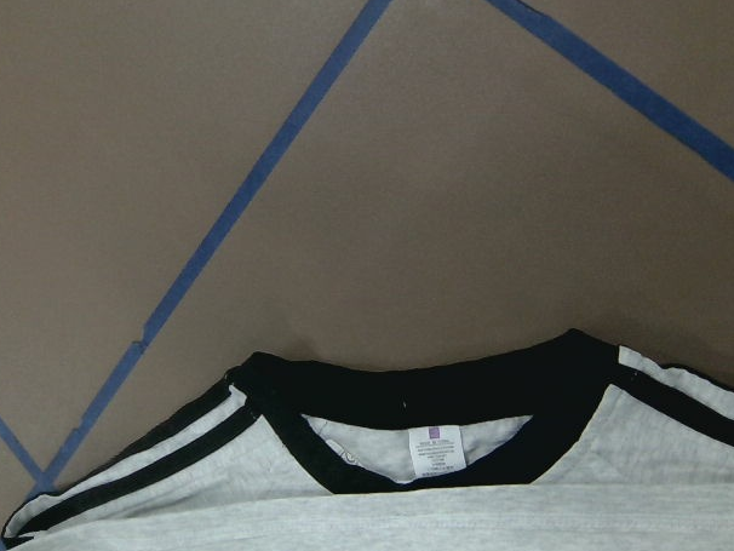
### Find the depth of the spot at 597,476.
244 millimeters

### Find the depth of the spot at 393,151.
274 millimeters

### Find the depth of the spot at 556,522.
250 millimeters

